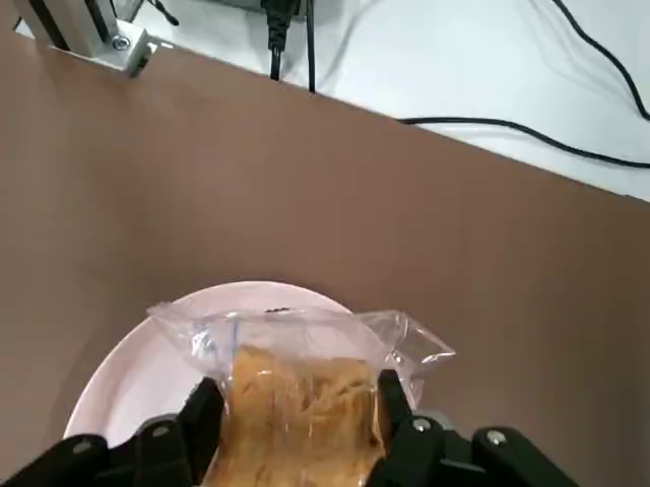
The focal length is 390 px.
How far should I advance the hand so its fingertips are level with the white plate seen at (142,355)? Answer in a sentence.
The fingertips would draw even with the white plate seen at (142,355) after a forward move of 6.1 cm.
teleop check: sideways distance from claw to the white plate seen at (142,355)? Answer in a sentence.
The lateral offset of the white plate seen at (142,355) from the gripper fingertips is 9.4 cm to the left.
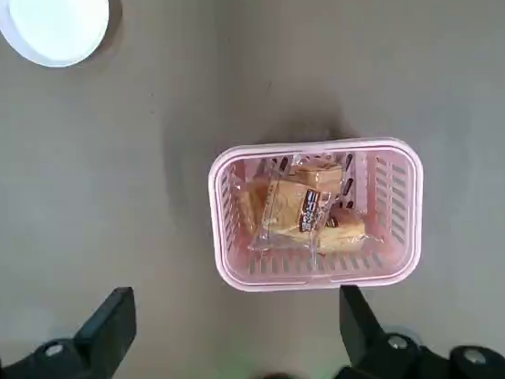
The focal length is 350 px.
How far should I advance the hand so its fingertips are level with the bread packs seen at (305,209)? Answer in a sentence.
The fingertips would draw even with the bread packs seen at (305,209) after a forward move of 31.6 cm.
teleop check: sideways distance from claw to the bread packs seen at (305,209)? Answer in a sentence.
The lateral offset of the bread packs seen at (305,209) from the gripper fingertips is 6.9 cm to the right.
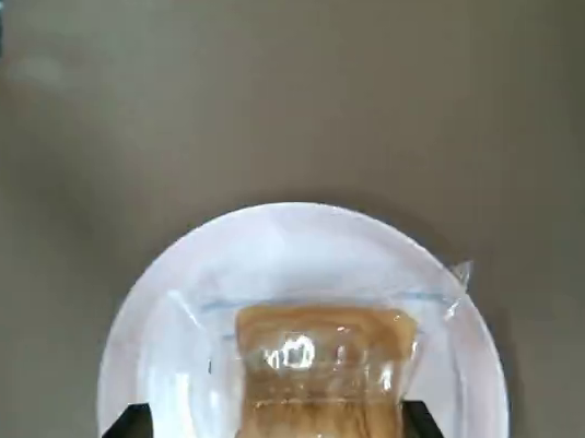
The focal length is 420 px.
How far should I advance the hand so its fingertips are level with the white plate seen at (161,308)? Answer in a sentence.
The fingertips would draw even with the white plate after a forward move of 6.2 cm.
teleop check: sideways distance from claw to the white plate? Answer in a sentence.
The lateral offset of the white plate from the gripper fingertips is 6.4 cm to the left.
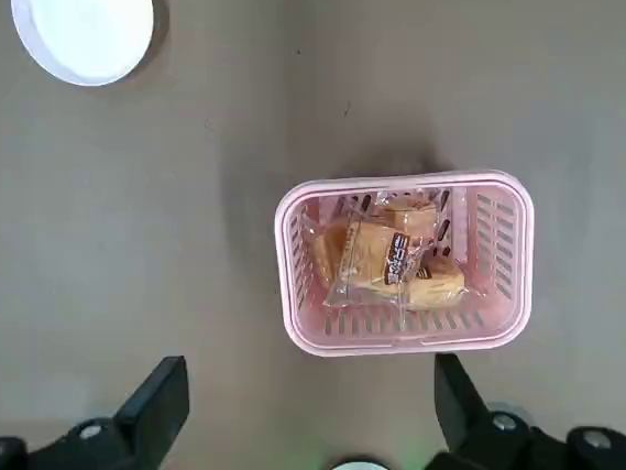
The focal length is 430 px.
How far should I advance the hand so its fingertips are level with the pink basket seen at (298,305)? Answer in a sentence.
The fingertips would draw even with the pink basket after a forward move of 32.4 cm.
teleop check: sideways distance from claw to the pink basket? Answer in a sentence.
The lateral offset of the pink basket from the gripper fingertips is 3.8 cm to the left.
